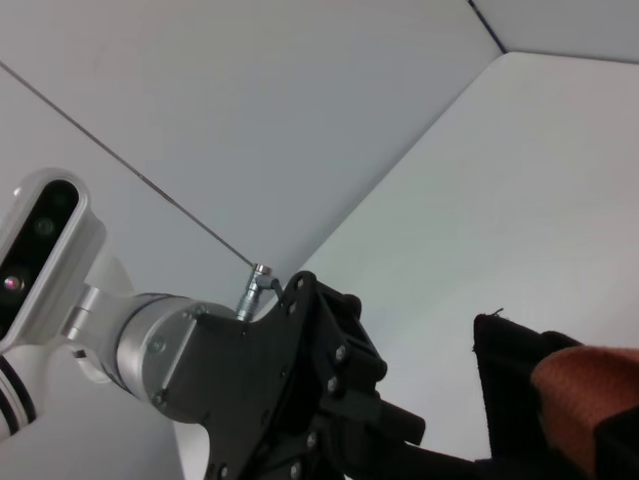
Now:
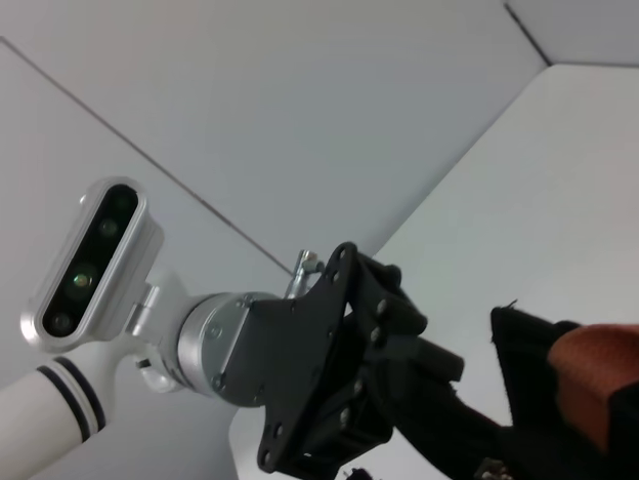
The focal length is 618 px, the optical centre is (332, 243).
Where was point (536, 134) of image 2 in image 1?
[488, 124]
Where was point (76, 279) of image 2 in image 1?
[6, 281]
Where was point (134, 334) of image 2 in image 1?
[70, 338]
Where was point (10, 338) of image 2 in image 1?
out of view
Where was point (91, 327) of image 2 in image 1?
[23, 332]
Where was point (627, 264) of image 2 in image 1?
[571, 262]
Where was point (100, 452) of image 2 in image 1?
[36, 434]
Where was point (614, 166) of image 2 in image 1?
[563, 163]
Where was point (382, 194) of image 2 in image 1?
[334, 176]
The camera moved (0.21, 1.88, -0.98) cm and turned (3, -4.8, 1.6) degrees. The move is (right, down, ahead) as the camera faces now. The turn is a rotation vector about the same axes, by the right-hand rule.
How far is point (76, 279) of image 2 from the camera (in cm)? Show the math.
In image 1: (6, 281)
Lens distortion: small
Corrected for the turn = (6, 281) rotated by (-3, 4.8, -1.6) degrees = (70, 320)
Disparity in y = 320 - 279 = 41 px
Pixels from centre = 320 - 243 = 77 px
Depth = (focal length · move down - pixels from centre · move ahead) / disparity = (618 · 1.88 - 77 · (-0.98)) / 41 = (1161.84 - (-75.46)) / 41 = 1237.3 / 41 = 30.2 cm
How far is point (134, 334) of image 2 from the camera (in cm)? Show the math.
In image 1: (70, 338)
Lens distortion: small
Corrected for the turn = (70, 338) rotated by (-3, 4.8, -1.6) degrees = (130, 374)
Disparity in y = 374 - 334 = 40 px
Pixels from centre = 374 - 243 = 131 px
Depth = (focal length · move down - pixels from centre · move ahead) / disparity = (618 · 1.88 - 131 · (-0.98)) / 40 = (1161.84 - (-128.38)) / 40 = 1290.22 / 40 = 32.3 cm
